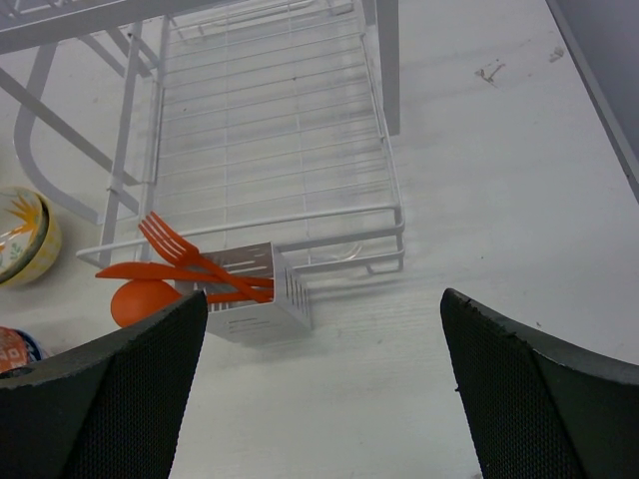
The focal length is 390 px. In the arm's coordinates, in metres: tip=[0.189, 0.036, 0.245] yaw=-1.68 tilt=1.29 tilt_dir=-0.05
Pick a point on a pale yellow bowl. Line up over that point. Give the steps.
Pale yellow bowl: at (47, 253)
Where the gripper would land: (375, 364)
Offset right in the image ≈ -0.354 m
Offset up in the image ≈ 0.119 m
Image right, in the arm's axes = (cos(yaw), sin(yaw)) = (cos(-1.68), sin(-1.68)) = (-0.109, -0.994)
Image up, in the arm's axes = (-sin(yaw), cos(yaw)) = (0.994, -0.109)
Move = offset right × image right + offset up × image up = -0.354 × (-0.109, -0.994) + 0.119 × (0.994, -0.109) = (0.157, 0.339) m
New position = tip + move = (0.189, 0.036) + (0.157, 0.339) = (0.346, 0.375) m
Distance to move = √(0.157² + 0.339²) = 0.374 m
Lined up already (within 0.02 m)? 0.374 ≥ 0.02, so no
